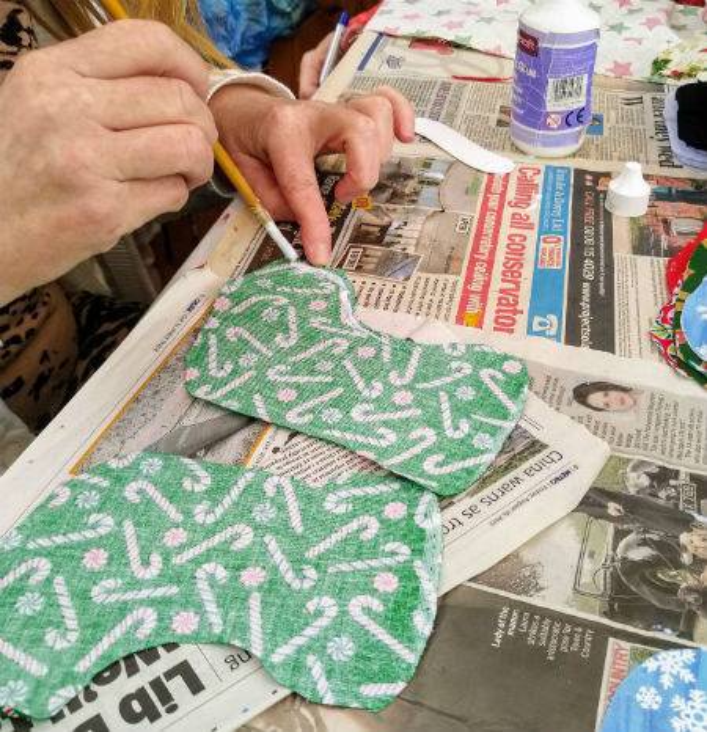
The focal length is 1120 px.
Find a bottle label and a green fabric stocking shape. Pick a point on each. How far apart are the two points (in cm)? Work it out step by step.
Bottle label: at (553, 87), depth ≈ 71.2 cm
Green fabric stocking shape: at (355, 377), depth ≈ 60.5 cm
Gap in the image plane ≈ 22.3 cm
Depth gap = 71.2 − 60.5 = 10.7 cm
Distance = √(gap in the image plane² + depth gap²) = √(22.3² + 10.7²) = 24.7 cm
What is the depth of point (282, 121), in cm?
71.1
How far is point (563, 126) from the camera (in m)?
0.737
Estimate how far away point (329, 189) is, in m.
0.750
